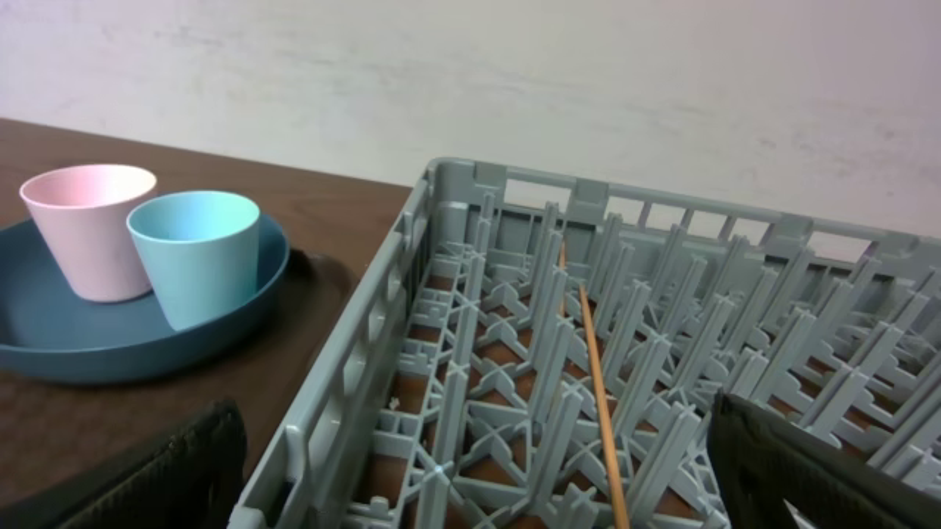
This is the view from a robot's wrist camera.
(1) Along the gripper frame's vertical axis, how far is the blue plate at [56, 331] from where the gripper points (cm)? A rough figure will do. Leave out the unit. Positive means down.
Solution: 10
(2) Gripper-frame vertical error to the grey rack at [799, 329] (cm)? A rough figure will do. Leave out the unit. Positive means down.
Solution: 10
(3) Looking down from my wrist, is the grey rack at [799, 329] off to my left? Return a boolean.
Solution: false
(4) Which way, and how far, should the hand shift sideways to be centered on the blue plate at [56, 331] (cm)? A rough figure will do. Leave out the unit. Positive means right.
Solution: -28
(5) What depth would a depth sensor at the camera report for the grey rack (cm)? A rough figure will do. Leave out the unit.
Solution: 31
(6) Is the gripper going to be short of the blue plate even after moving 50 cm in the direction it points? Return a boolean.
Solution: false
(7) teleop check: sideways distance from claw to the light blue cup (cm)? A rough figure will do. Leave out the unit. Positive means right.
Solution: -19
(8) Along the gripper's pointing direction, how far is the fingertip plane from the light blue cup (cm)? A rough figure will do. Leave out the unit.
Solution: 24
